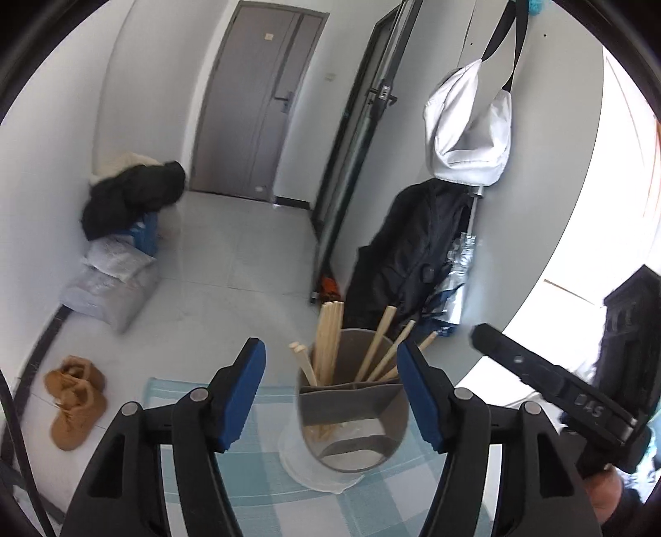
- depth separation point [345, 479] to point [343, 270] (centimeters): 104.9
- point [345, 479] → point [373, 497] length (centimeters): 8.8
- viewer distance to point [318, 171] (centimeters): 228.7
